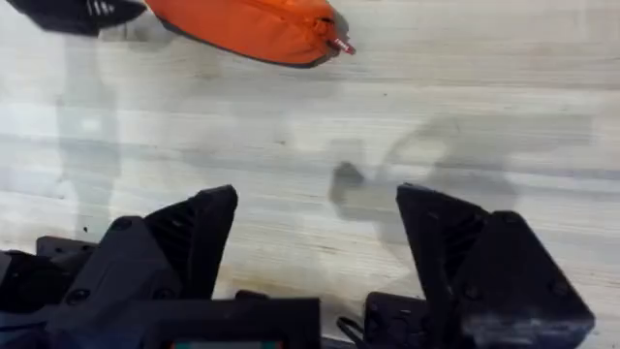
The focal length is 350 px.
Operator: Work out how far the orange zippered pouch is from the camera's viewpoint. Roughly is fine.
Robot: 35 cm
